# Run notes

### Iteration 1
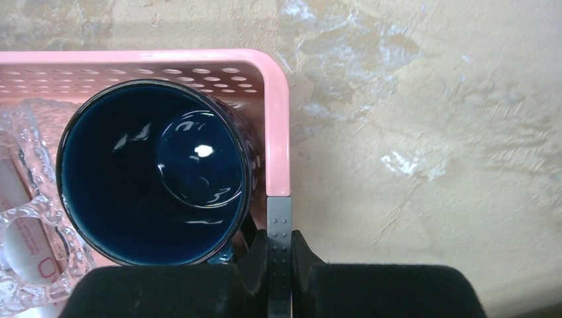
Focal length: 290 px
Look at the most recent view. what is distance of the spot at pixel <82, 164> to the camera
0.145 meters

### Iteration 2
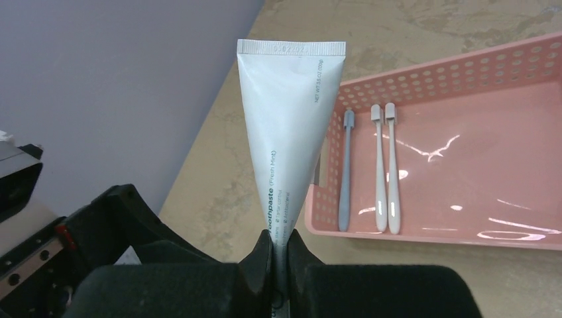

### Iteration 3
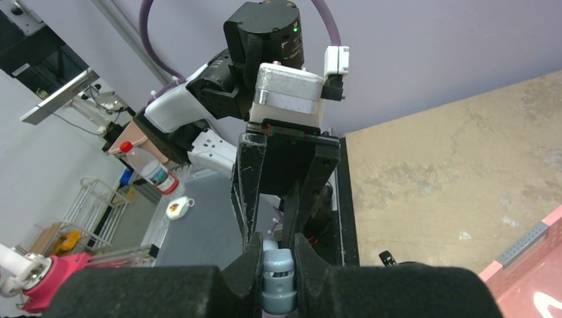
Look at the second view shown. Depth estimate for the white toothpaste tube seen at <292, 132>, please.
0.123 meters

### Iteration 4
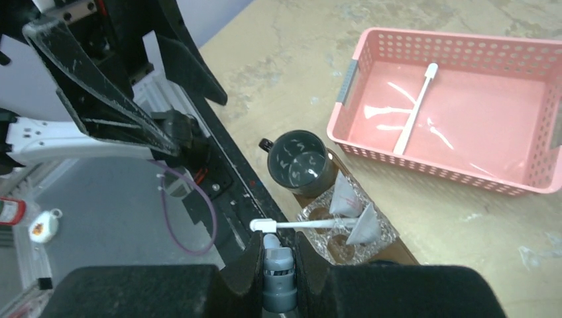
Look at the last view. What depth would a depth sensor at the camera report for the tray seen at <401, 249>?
0.419 meters
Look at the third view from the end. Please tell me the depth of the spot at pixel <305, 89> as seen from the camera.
0.123 meters
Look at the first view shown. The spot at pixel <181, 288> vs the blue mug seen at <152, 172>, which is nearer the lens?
The spot at pixel <181, 288>
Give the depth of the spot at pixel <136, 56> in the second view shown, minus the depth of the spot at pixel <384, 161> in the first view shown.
0.352 meters
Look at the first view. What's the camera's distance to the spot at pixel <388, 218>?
0.208 meters
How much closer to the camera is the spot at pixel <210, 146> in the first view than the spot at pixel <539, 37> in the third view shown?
0.388 meters
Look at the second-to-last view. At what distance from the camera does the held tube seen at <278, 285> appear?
0.107 meters
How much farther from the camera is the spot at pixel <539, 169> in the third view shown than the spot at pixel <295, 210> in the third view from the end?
0.367 meters
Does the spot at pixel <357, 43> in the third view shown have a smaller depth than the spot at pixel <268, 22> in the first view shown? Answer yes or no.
No
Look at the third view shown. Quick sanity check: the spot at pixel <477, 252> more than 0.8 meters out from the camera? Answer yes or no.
No
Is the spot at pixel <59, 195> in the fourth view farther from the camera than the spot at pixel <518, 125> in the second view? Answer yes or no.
Yes
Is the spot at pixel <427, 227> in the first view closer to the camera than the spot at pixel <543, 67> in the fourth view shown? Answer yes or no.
Yes
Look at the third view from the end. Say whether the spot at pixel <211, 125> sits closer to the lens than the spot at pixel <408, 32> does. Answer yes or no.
No
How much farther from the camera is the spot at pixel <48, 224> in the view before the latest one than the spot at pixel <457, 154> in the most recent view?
1.757 meters
